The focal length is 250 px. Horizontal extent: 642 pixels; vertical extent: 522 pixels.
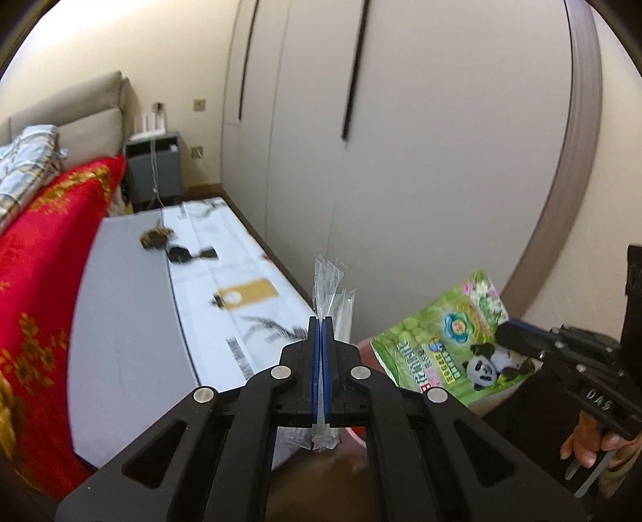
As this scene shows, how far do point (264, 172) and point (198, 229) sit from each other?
1.507 feet

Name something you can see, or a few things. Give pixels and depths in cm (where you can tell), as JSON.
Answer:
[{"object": "clear plastic wrapper", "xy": [331, 293]}, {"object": "red blanket", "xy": [44, 281]}, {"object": "low table", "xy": [129, 321], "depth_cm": 33.3}, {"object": "white printed cloth", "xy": [241, 281], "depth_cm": 47.7}, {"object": "green snack bag", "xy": [450, 341]}]

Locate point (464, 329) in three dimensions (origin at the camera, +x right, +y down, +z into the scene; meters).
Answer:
(0.105, 0.049, 0.155)

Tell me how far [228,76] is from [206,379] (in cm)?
173.3

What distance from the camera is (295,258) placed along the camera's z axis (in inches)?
35.53

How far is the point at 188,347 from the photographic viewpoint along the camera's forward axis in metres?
0.328

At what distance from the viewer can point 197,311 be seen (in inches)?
15.37

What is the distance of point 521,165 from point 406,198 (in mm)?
237

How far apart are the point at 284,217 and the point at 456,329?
0.806m

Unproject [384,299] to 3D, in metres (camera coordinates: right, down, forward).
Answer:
(0.147, 0.087, 0.558)

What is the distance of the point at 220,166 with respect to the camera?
1615 millimetres

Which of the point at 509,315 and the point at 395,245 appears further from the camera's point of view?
the point at 395,245

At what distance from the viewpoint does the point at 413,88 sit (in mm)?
355

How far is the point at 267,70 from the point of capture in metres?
0.770

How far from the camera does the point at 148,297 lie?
1.277 ft

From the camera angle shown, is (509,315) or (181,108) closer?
(509,315)

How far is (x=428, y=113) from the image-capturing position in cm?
35.1

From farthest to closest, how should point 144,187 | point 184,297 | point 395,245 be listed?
point 144,187
point 395,245
point 184,297
